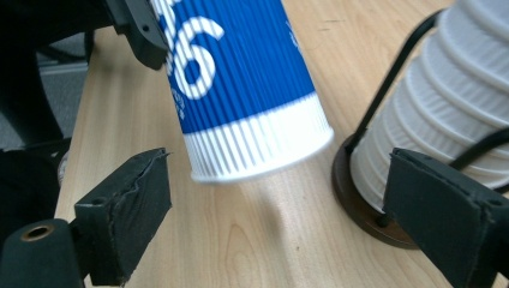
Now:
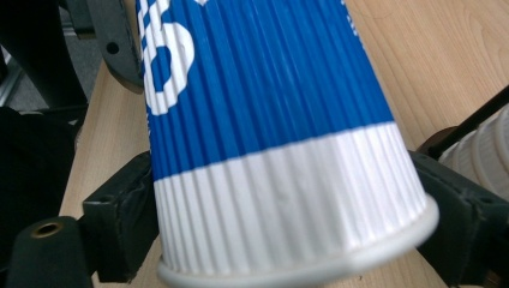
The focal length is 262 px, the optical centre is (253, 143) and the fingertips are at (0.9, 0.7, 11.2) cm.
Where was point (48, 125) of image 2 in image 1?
[31, 158]
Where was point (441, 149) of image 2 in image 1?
[353, 145]
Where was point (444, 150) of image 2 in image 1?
[355, 146]
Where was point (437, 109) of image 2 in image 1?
[355, 117]
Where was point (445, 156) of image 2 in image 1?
[356, 151]
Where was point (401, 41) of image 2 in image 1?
[327, 66]
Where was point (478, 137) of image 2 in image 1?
[376, 124]
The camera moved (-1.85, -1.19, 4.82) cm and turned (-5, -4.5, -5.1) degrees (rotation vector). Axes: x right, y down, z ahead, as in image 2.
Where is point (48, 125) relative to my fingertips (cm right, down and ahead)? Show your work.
Match in image 1: (31, 158)
Lens distortion: small
Without the rotation = (31, 158) rotated by (5, 4.5, 5.1) degrees = (64, 117)
Parallax in x = 64 - 48 = 16 px
Pixels from centre = 64 - 253 = -189 px
Depth = (focal length * move right - pixels from centre * move ahead) / parallax = (262 * (-1.85) - (-189) * 4.82) / 16 = (-484.7 - (-910.98)) / 16 = 426.28 / 16 = 26.6 cm
Right of the camera ~ -21.1 cm
Down from the camera ~ -1.9 cm
Offset = (right, down, depth) - fingertips = (-21.1, -1.9, 26.6) - (0.9, 0.7, 11.2) = (-22.0, -2.6, 15.4) cm
If I closed now, would that point be between the fingertips? no
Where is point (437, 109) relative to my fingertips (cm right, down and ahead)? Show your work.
Match in image 1: (355, 117)
Lens distortion: small
Without the rotation = (355, 117) rotated by (5, 4.5, 5.1) degrees = (384, 103)
Parallax in x = 384 - 437 = -53 px
Pixels from centre = 384 - 253 = 131 px
Depth = (focal length * move right - pixels from centre * move ahead) / parallax = (262 * (-1.85) - 131 * 4.82) / (-53) = (-484.7 - 631.42) / (-53) = -1116.12 / (-53) = 21.1 cm
Right of the camera ~ 15.0 cm
Down from the camera ~ -2.8 cm
Offset = (right, down, depth) - fingertips = (15.0, -2.8, 21.1) - (0.9, 0.7, 11.2) = (14.1, -3.5, 9.9) cm
If I closed now, would that point be between the fingertips? no
